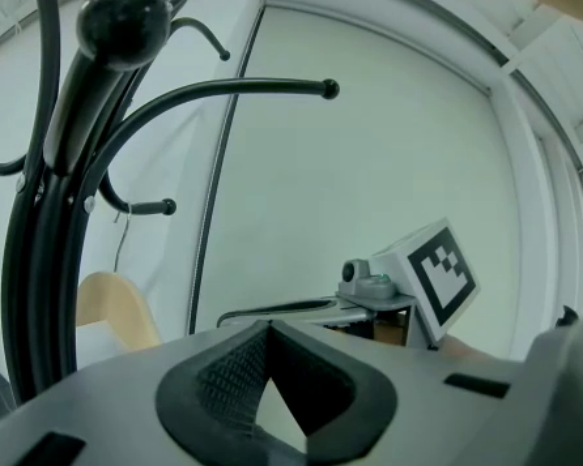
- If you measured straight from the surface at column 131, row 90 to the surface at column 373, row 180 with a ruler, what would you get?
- Around 618 mm, point to point.
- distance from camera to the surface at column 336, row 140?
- Depth: 589 mm.
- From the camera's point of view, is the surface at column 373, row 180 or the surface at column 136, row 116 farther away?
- The surface at column 373, row 180.
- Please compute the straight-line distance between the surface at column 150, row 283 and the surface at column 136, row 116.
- 306 mm
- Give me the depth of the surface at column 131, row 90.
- 114 mm from the camera.
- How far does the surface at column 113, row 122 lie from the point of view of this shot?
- Approximately 100 mm.
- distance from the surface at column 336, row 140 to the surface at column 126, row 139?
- Around 596 mm, point to point.
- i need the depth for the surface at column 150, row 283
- About 302 mm.
